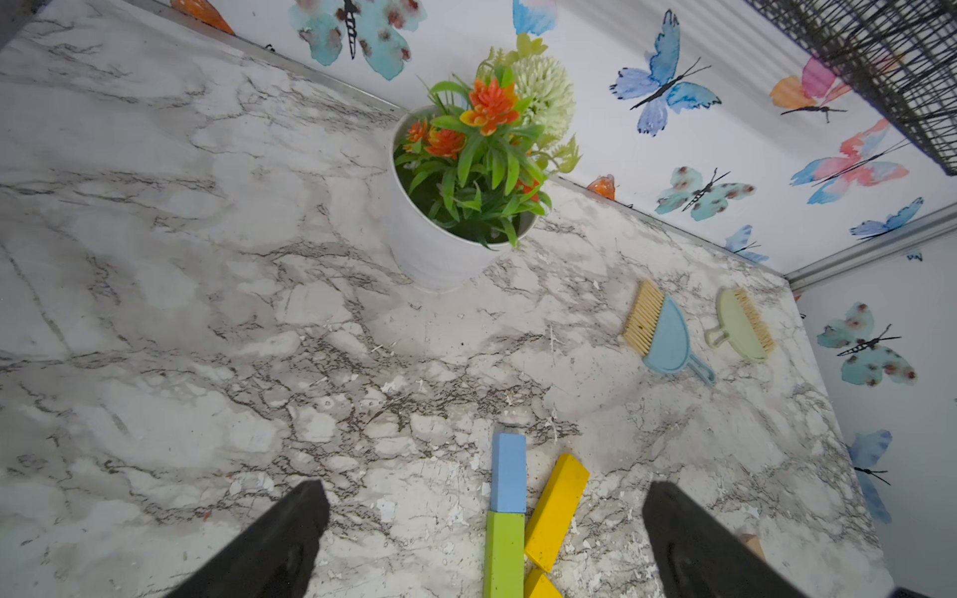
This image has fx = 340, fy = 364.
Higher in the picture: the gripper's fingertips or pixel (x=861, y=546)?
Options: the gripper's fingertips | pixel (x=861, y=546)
the gripper's fingertips
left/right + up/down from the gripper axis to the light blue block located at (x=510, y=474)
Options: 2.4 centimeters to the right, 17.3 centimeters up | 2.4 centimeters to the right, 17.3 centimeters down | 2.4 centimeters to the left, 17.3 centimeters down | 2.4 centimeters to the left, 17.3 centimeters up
2.4 centimeters to the right, 17.3 centimeters down
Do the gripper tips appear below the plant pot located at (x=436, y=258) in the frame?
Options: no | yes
yes
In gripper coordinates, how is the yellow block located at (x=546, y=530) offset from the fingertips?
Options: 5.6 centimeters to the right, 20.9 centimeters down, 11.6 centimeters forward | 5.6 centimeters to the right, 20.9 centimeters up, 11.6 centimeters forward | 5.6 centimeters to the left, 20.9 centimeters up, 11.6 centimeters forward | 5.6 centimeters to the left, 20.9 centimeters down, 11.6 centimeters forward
5.6 centimeters to the right, 20.9 centimeters down, 11.6 centimeters forward
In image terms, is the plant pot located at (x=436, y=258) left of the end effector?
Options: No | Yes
Yes
